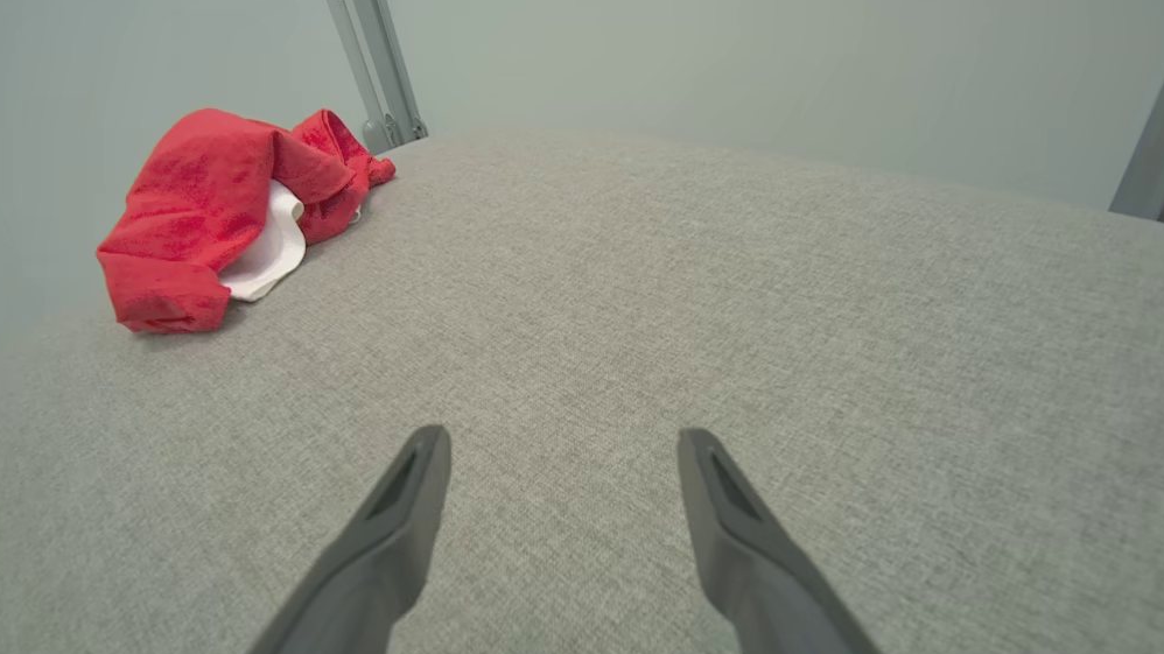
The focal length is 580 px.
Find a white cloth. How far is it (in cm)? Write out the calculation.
Position in the image: (272, 257)
Edges: (242, 300), (297, 199)
Apparent span = sqrt((297 - 242)^2 + (300 - 199)^2) = 115 px
Actual span: about 6.0 cm
Distance = focal length * actual span / apparent span = 580 * 6.0 / 115 = 30.3 cm
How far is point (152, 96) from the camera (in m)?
0.76
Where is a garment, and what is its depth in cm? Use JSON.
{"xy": [189, 225], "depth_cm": 29.9}
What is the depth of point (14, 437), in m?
0.26
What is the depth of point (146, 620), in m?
0.17
